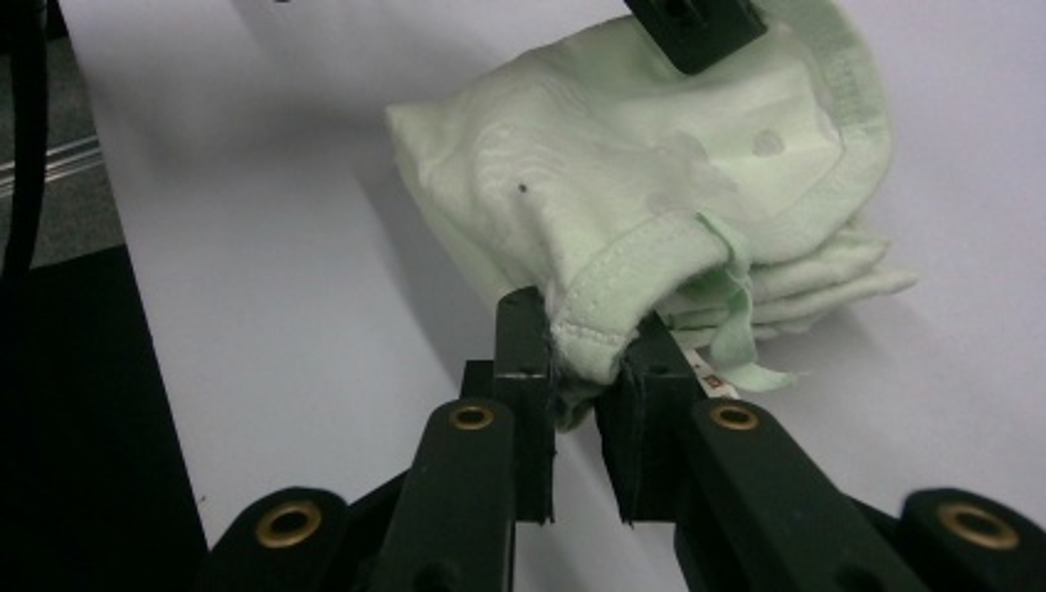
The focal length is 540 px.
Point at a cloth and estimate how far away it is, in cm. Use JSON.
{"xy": [642, 159], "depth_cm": 11.7}
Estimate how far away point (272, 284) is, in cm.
16.0
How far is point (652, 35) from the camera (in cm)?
12.5
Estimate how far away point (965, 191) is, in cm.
18.4
